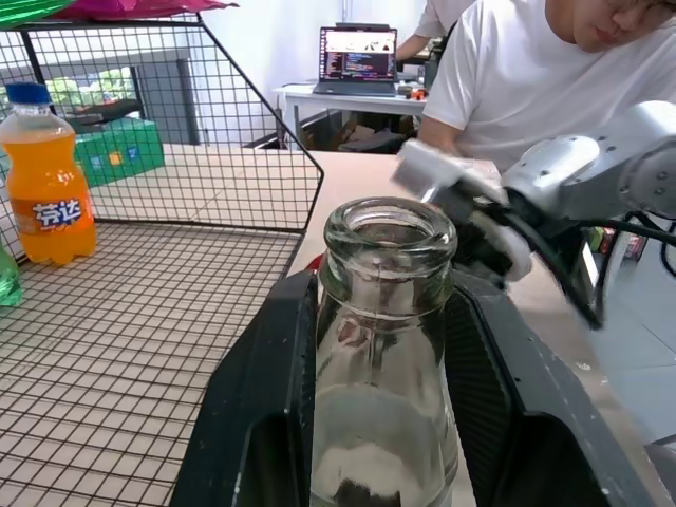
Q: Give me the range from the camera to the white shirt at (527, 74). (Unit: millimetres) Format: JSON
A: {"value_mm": 861}
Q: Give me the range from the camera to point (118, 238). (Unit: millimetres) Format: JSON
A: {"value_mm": 449}
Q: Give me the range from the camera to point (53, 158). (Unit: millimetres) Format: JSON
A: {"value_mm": 355}
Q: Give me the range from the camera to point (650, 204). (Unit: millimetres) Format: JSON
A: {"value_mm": 269}
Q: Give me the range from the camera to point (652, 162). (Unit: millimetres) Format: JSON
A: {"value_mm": 258}
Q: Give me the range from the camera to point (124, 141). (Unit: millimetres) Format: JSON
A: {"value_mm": 591}
